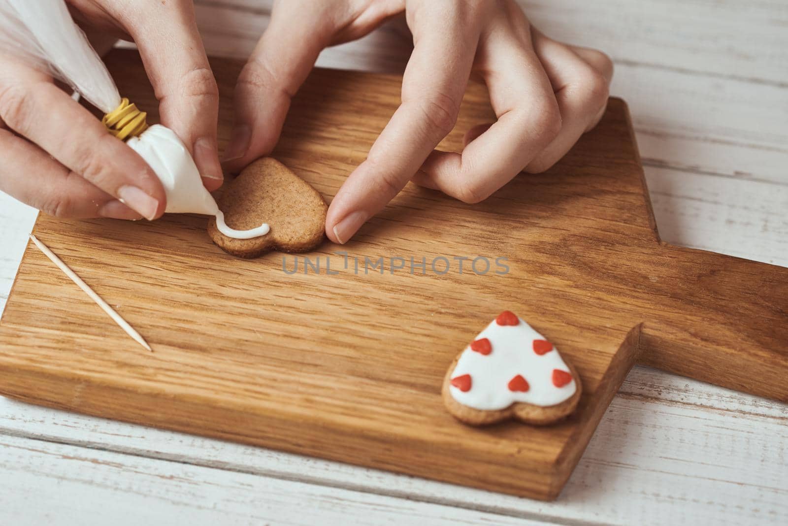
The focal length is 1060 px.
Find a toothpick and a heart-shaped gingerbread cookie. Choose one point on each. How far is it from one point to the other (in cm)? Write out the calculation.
Toothpick: pixel (91, 294), depth ≈ 33.6 cm
Heart-shaped gingerbread cookie: pixel (510, 377), depth ≈ 31.4 cm
Offset across the image ≈ 13.3 cm
Depth offset = 33.6 − 31.4 = 2.2 cm
Distance = √(offset across the image² + depth offset²) = √(13.3² + 2.2²) = 13.5 cm
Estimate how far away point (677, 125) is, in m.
0.440
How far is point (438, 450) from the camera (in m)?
0.312
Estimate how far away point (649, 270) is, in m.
0.352
